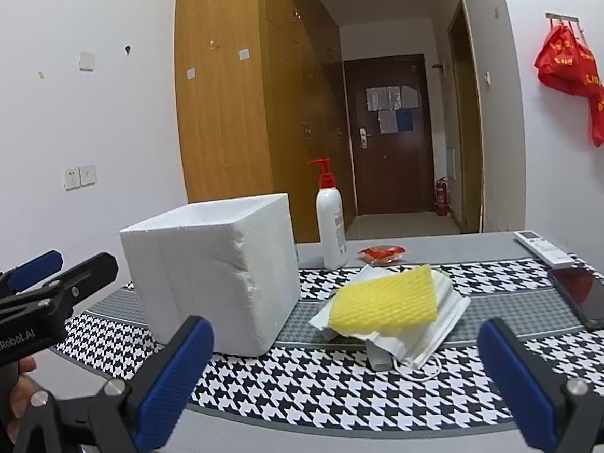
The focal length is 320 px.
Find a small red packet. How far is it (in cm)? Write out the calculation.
Position in the image: (383, 254)
Opposite edges: (360, 257), (404, 252)
Size in pixels = sqrt((404 - 360)^2 + (257 - 252)^2) = 44 px
Physical size ≈ 8.5 cm
Depth = focal length * physical size / size in pixels = 320 * 8.5 / 44 = 61.8 cm
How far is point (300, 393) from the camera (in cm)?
27.9
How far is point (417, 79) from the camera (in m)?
3.636
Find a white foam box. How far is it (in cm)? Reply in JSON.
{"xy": [221, 262], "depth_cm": 31.1}
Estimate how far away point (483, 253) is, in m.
0.573
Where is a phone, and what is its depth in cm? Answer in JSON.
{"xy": [593, 303], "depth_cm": 31.5}
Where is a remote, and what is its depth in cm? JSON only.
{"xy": [541, 247], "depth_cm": 50.9}
